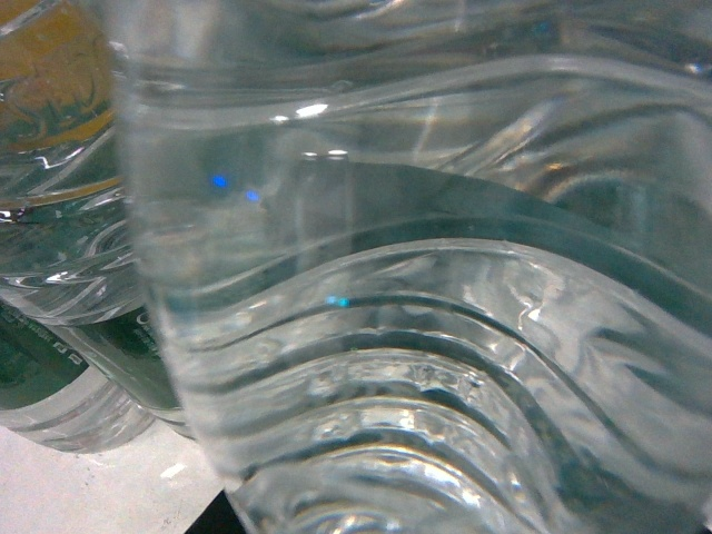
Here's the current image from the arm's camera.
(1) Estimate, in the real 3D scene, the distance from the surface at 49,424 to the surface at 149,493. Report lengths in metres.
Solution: Approximately 0.053 metres
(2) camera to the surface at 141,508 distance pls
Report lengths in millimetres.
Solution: Approximately 192 millimetres
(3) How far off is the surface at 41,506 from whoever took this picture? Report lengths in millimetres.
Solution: Approximately 197 millimetres
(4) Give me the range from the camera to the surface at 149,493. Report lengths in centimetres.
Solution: Approximately 19.6 centimetres
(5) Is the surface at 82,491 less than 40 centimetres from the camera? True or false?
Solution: True
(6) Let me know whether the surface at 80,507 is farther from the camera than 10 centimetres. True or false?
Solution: True
